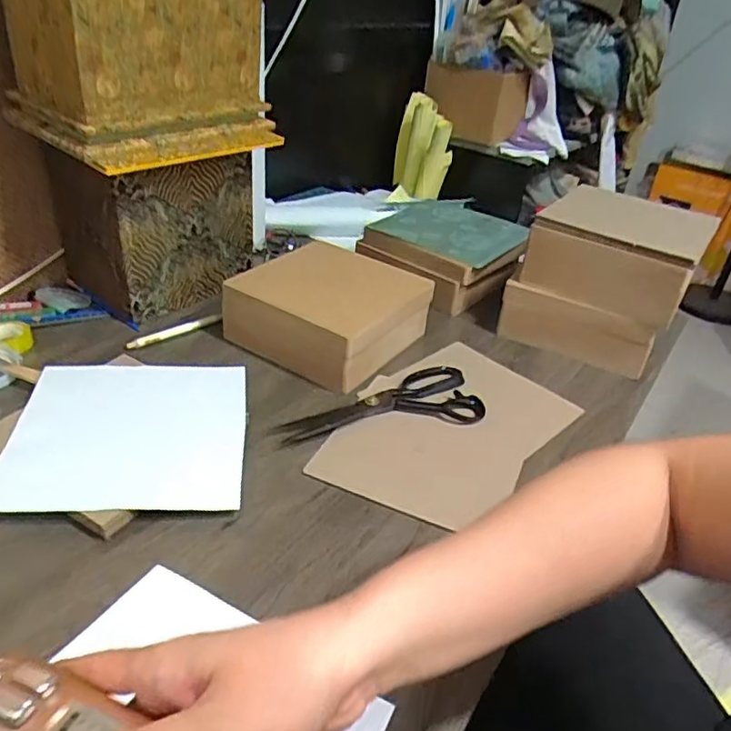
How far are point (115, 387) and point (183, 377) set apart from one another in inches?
2.80

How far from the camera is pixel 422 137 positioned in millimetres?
1464

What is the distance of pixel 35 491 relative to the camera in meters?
0.503

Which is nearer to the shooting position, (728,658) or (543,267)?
(543,267)

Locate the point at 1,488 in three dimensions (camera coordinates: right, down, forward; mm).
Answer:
(-303, 103, 502)

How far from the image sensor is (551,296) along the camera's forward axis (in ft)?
2.536

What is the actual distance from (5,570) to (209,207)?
19.34 inches

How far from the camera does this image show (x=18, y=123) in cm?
67.5

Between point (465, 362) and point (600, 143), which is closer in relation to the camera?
point (465, 362)

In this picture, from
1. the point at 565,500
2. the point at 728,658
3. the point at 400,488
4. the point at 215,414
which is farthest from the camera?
the point at 728,658

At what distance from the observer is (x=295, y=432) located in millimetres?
619

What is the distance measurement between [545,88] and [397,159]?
15.11 inches

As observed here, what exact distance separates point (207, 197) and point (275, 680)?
2.152ft

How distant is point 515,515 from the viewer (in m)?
0.328

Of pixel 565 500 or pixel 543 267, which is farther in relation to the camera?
pixel 543 267

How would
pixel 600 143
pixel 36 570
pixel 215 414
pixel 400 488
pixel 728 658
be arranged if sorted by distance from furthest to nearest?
pixel 600 143
pixel 728 658
pixel 400 488
pixel 215 414
pixel 36 570

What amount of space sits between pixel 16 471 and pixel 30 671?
290 mm

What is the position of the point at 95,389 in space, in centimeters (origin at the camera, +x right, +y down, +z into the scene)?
(-27.5, 2.5, 61.4)

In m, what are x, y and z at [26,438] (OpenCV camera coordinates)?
(-0.311, 0.067, 0.553)

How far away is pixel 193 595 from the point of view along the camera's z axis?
458 mm

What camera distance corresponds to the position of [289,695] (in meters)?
0.238

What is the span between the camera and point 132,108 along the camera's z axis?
647mm

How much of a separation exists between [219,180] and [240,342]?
213 millimetres
